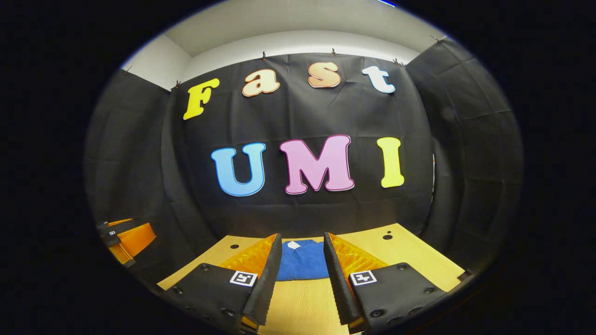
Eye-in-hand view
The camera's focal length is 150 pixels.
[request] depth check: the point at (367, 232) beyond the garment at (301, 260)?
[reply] Yes.
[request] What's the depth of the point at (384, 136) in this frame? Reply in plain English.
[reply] The point at (384, 136) sits 69.6 centimetres from the camera.
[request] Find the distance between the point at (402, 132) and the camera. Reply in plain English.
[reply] The distance between the lens and the point at (402, 132) is 68.4 centimetres.
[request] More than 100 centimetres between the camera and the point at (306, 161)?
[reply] No.
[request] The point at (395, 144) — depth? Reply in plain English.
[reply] Judging by eye, the point at (395, 144) is 69.1 centimetres from the camera.
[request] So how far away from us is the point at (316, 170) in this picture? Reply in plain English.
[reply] The point at (316, 170) appears at a camera distance of 72.9 centimetres.
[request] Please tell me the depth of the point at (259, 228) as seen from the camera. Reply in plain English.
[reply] The point at (259, 228) is at a depth of 79.2 centimetres.
